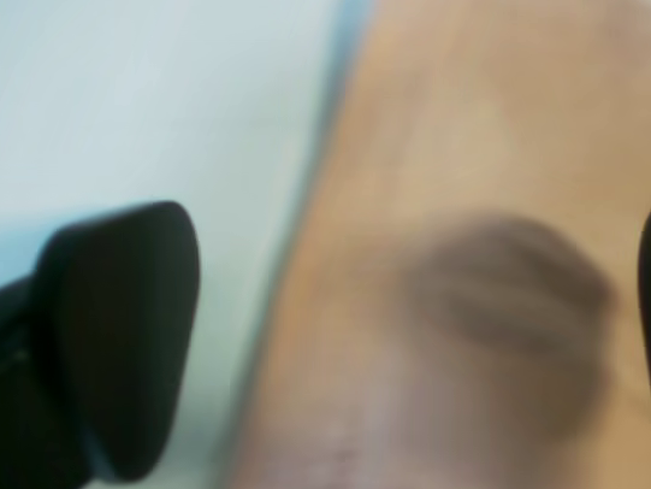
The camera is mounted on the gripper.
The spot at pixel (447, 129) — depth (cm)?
Depth: 13.8 cm.
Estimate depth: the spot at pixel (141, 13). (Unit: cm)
It's 14.7 cm away.
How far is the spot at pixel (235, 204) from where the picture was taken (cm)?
The camera is 13.2 cm from the spot at pixel (235, 204).
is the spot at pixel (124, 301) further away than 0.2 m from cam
No.
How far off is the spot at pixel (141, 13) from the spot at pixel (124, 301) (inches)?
3.2 in or so.
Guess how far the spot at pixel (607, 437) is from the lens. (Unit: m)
Approximately 0.116 m.
